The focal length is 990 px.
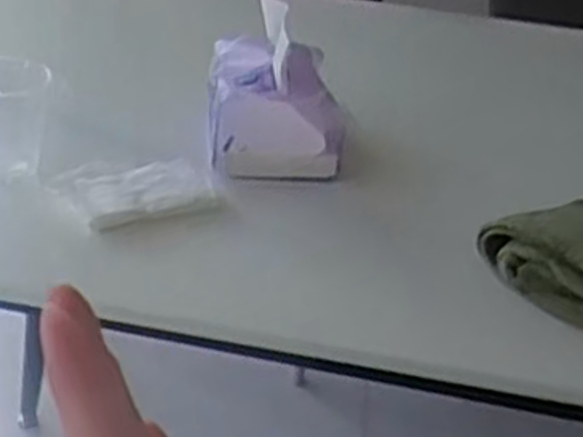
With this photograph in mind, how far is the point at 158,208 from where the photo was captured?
706 mm

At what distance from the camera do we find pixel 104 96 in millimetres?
2054

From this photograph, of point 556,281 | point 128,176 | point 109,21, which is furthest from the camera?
point 109,21

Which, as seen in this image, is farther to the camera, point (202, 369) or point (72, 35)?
point (72, 35)

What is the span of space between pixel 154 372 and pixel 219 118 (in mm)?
1115

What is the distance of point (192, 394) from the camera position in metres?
1.791

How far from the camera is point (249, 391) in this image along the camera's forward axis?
175.0 centimetres

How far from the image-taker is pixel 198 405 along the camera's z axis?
1795 mm

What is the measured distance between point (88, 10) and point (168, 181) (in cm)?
138.5

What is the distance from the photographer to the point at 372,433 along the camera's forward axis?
163.4 cm

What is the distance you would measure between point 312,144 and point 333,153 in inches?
0.70

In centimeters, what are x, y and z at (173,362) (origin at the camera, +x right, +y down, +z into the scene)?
(-21.5, 26.3, 179.1)

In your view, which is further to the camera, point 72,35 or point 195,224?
point 72,35

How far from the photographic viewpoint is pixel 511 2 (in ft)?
6.131

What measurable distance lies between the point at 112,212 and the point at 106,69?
1410mm

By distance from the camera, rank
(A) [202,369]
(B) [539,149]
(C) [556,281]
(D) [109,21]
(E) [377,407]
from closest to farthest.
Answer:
(C) [556,281] < (B) [539,149] < (E) [377,407] < (A) [202,369] < (D) [109,21]

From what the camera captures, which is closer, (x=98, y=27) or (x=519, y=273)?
(x=519, y=273)

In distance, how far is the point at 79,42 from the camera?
80.20 inches

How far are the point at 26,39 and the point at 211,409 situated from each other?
873 millimetres

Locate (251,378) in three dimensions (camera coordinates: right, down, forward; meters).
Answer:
(-0.071, 0.283, 1.743)

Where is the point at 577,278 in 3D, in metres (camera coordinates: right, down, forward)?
(0.182, 0.038, 0.651)

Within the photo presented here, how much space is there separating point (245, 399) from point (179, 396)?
0.130 m

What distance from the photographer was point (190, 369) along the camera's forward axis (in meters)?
1.786
